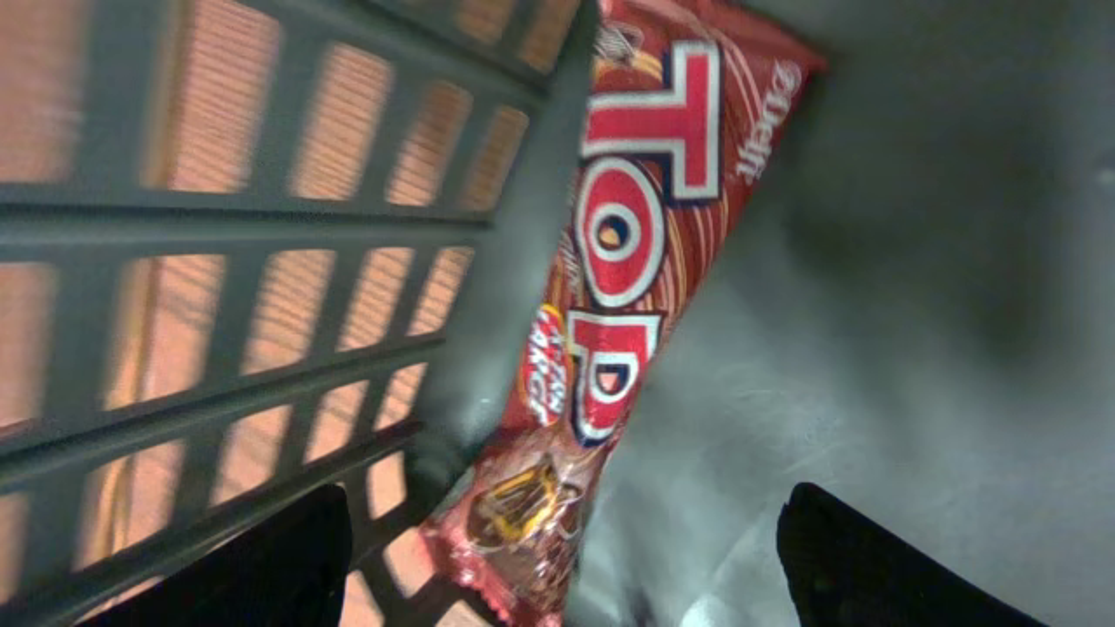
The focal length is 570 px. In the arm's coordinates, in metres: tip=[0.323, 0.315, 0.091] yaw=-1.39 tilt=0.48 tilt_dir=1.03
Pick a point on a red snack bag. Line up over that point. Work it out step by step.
Red snack bag: pixel (702, 72)
Spot straight below the gripper: (634, 422)
Error right in the picture ≈ 0.014 m
Error up in the picture ≈ 0.083 m
Picture right, in the arm's axes = (cos(yaw), sin(yaw)) = (cos(-1.39), sin(-1.39)) = (0.180, -0.984)
Picture up, in the arm's axes = (-sin(yaw), cos(yaw)) = (0.984, 0.180)
Move = error right × picture right + error up × picture up = 0.014 × (0.180, -0.984) + 0.083 × (0.984, 0.180) = (0.084, 0.001) m
New position = tip + move = (0.323, 0.315) + (0.084, 0.001) = (0.407, 0.316) m
Length of the move = √(0.084² + 0.001²) = 0.084 m
Lined up before the move (within 0.02 m)? 0.084 ≥ 0.02, so no
